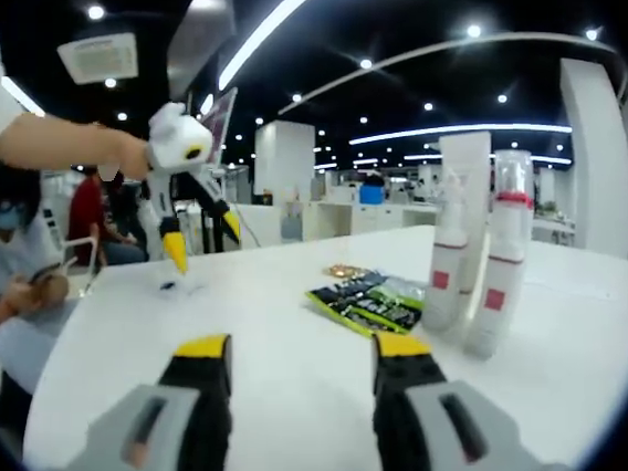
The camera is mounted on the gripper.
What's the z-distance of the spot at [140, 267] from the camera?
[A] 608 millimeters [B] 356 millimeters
B
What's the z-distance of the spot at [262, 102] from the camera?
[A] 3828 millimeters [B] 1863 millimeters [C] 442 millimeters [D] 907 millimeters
A
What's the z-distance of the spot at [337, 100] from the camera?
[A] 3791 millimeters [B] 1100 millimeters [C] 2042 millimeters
A
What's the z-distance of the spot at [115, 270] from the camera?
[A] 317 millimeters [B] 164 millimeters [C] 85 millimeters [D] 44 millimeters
A
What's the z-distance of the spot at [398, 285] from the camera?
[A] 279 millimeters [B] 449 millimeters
A
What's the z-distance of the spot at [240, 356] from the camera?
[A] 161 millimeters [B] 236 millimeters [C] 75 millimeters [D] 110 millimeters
A
